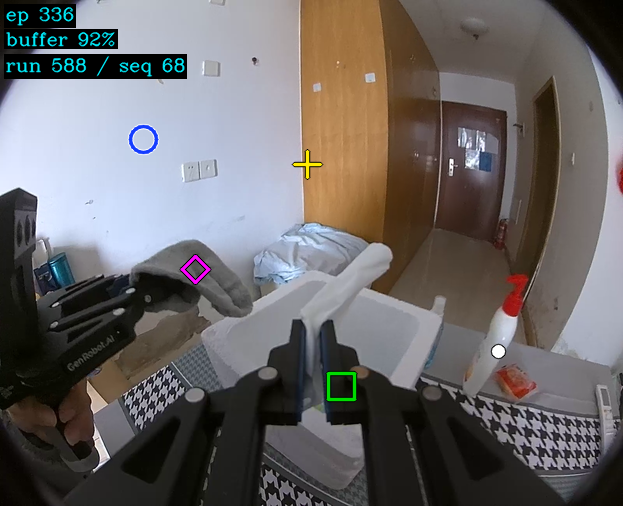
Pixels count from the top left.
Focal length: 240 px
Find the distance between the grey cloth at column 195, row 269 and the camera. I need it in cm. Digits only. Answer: 15.5
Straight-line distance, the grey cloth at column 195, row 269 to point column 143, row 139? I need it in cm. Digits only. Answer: 94.1
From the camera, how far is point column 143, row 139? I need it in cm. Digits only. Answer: 67.7
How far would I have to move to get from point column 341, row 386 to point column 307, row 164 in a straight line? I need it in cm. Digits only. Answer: 157.2
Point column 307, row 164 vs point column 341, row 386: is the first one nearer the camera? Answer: No.
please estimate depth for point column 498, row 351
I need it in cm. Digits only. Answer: 23.0
